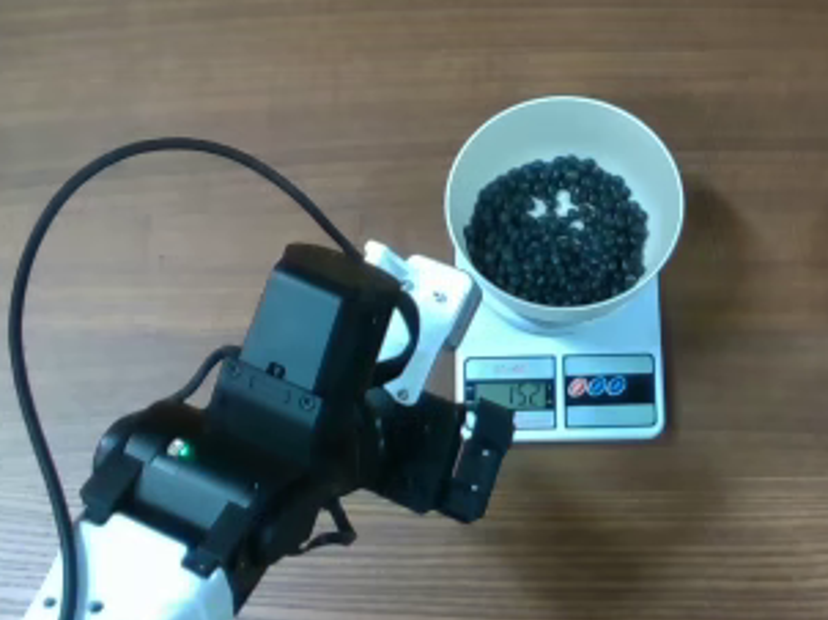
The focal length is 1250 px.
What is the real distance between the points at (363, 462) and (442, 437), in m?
0.055
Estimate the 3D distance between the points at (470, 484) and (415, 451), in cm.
3.7
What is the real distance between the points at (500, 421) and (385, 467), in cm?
6.9
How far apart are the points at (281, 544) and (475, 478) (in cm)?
17.3
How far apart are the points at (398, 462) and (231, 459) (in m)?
0.162
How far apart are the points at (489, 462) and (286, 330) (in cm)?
16.8
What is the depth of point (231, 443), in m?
0.521
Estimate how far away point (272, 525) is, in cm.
51.3
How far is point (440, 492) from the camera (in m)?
0.673
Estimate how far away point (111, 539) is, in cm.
48.9
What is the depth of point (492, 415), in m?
0.681
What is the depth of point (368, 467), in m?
0.632
